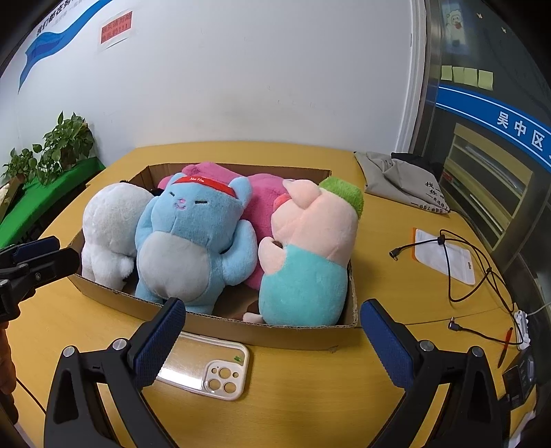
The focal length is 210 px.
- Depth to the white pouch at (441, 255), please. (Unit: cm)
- 36.4 centimetres
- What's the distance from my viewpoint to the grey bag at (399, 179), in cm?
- 53.7 centimetres
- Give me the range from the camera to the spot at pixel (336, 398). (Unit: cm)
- 19.0 centimetres
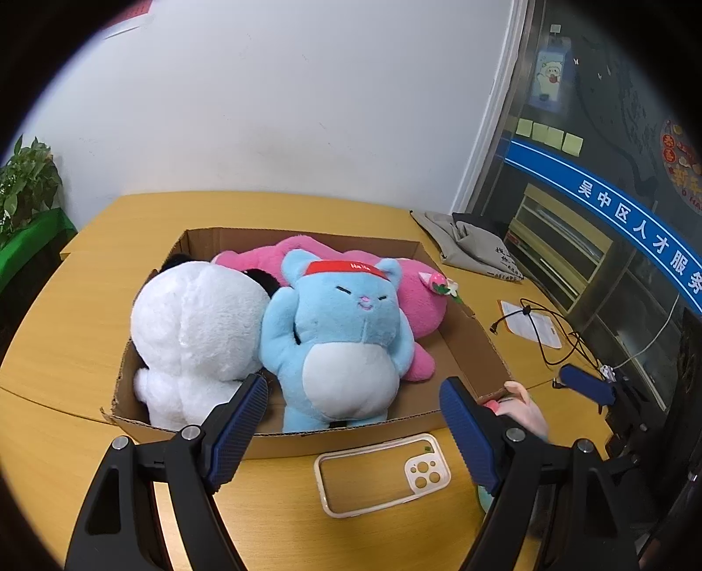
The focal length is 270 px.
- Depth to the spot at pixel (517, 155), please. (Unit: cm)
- 78.6 centimetres
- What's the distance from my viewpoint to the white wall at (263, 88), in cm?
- 58.1 centimetres
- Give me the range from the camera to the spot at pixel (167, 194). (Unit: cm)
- 68.0 centimetres
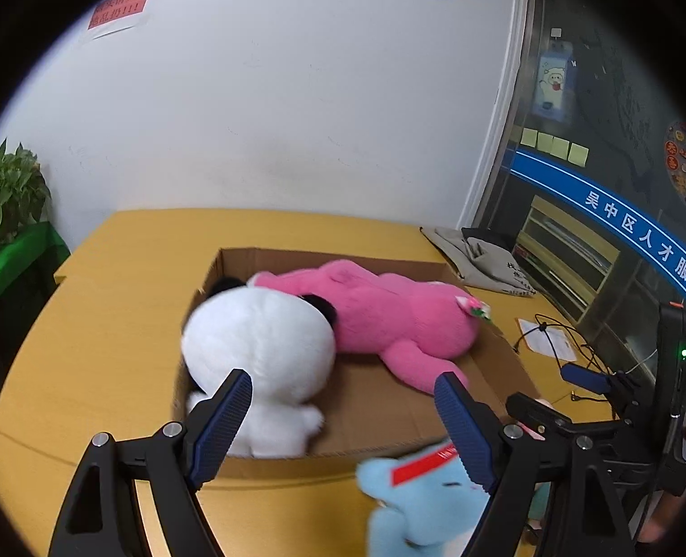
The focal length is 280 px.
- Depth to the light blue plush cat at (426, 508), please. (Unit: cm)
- 16.0 centimetres
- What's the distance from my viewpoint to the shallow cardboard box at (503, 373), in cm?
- 37.4 centimetres
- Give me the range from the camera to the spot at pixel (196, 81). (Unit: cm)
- 55.1 centimetres
